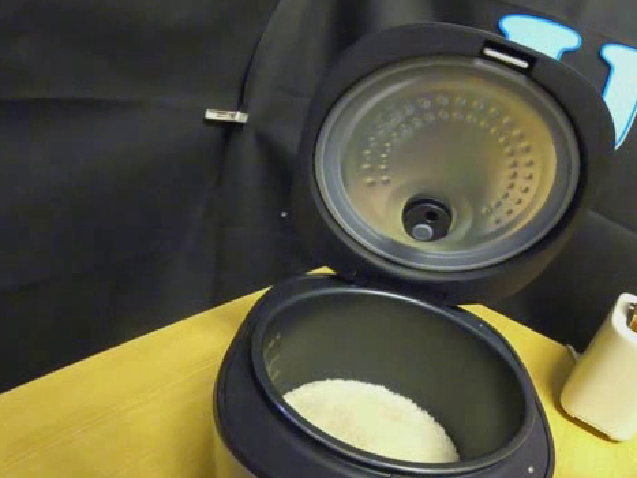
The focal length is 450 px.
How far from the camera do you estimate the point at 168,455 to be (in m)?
0.330

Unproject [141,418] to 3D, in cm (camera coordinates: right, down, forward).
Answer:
(-18.3, 18.3, 36.7)

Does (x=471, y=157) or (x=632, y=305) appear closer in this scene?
(x=471, y=157)

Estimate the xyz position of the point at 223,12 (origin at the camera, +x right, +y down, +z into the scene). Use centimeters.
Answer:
(-24.5, -58.0, 84.5)

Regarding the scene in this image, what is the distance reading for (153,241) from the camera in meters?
0.940

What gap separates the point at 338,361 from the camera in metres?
0.384

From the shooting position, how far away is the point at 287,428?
0.215m

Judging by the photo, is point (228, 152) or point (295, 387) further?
point (228, 152)

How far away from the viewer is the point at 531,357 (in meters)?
0.621

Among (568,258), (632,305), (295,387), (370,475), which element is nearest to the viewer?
(370,475)

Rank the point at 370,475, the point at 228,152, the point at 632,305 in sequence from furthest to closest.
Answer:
the point at 228,152, the point at 632,305, the point at 370,475

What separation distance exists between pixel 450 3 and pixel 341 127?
0.716m

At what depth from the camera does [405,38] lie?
10.30 inches

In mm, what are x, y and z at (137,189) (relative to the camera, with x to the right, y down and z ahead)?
(-385, -130, 862)

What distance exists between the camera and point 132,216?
0.874 m

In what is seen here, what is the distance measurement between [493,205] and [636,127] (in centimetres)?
54.9

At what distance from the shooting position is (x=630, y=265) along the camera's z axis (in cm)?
64.9

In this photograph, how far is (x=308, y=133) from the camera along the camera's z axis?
33.1cm

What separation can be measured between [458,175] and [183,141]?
2.437 ft

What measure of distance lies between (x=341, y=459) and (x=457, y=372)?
0.622ft

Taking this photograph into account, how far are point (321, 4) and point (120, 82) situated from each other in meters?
0.520

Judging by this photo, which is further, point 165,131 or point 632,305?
point 165,131

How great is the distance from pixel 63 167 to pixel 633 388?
986 mm
